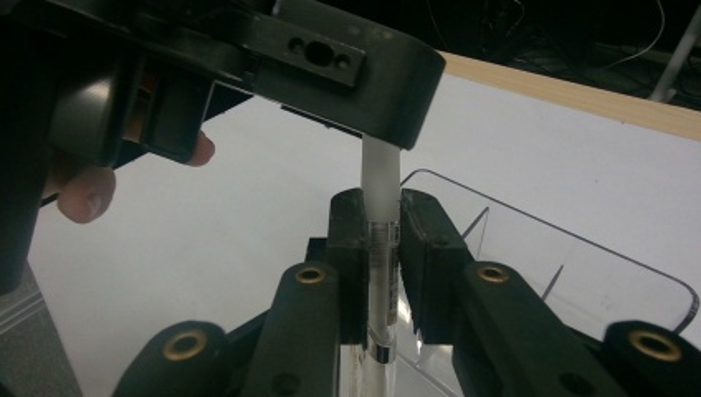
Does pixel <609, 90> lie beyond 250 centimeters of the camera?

no

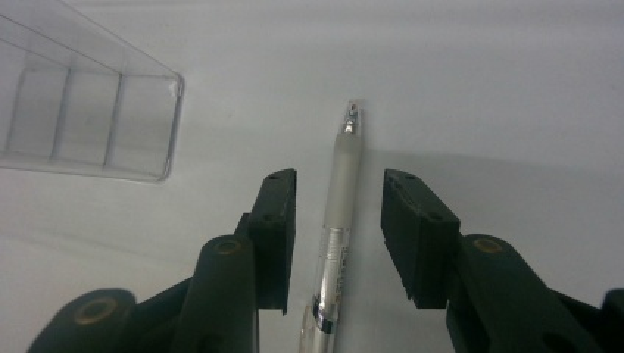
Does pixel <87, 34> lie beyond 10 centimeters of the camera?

yes

